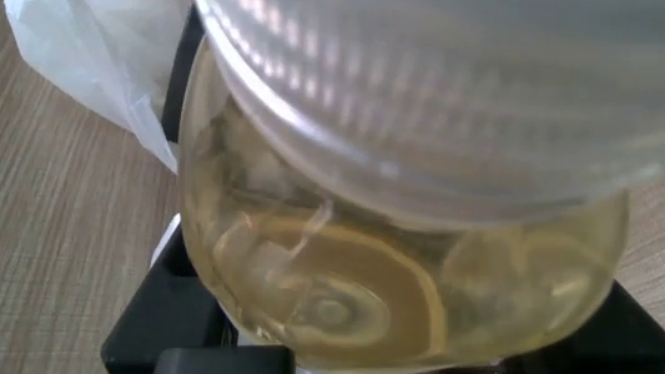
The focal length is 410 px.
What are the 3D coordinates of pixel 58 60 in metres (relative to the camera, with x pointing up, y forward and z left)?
(0.076, 0.234, 0.164)

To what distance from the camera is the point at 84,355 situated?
0.210 metres

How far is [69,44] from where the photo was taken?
0.232m

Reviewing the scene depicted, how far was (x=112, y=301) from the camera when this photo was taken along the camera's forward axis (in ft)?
0.759

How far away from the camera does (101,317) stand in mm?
224

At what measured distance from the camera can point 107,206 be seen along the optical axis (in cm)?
25.9

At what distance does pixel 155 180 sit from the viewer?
0.935 ft

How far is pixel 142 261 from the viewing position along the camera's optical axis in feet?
0.830

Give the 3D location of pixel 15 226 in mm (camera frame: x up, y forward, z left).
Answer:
(-22, 223, 179)

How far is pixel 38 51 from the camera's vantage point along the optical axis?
232 mm

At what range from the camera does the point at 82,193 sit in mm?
254
